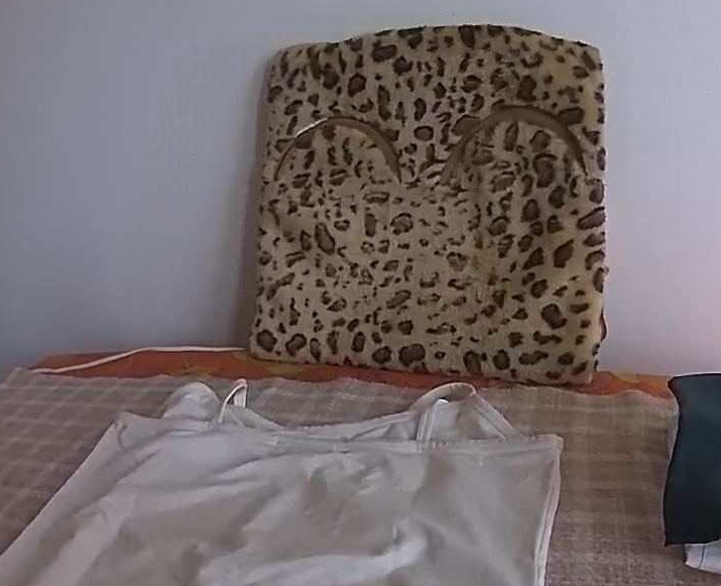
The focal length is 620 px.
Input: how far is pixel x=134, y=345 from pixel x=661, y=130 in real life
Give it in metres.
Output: ~0.739 m
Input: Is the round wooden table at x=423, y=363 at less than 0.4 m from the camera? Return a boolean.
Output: The camera can't see the round wooden table from here.
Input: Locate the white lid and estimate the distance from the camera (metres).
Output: The camera can't see the white lid from here.
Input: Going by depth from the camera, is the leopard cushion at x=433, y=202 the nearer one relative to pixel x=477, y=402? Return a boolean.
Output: False
